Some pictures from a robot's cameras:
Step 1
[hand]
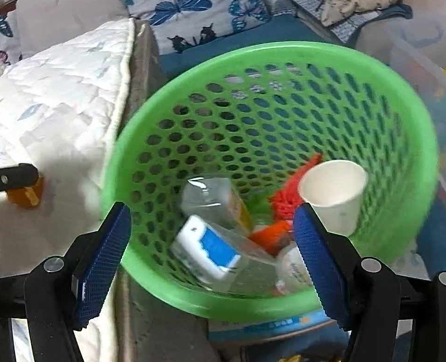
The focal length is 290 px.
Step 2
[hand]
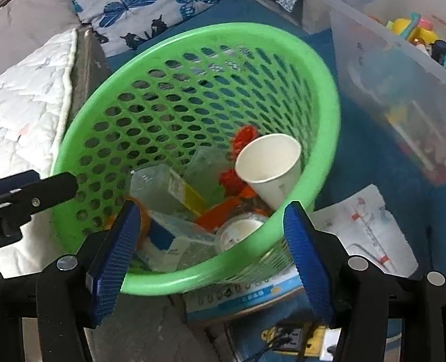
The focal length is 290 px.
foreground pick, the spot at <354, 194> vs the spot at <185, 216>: the spot at <185, 216>
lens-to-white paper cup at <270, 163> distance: 32 centimetres
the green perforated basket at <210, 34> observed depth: 28 centimetres
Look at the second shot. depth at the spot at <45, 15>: 89 centimetres
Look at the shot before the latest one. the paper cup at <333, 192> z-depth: 30 centimetres
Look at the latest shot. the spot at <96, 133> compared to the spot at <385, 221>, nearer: the spot at <96, 133>
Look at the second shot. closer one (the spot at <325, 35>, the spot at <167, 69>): the spot at <167, 69>
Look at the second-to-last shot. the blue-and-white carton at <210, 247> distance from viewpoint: 24 centimetres
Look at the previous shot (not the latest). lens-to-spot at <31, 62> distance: 51 centimetres
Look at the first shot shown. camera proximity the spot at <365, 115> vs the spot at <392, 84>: the spot at <392, 84>
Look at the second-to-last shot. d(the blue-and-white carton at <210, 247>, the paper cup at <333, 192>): 15 centimetres
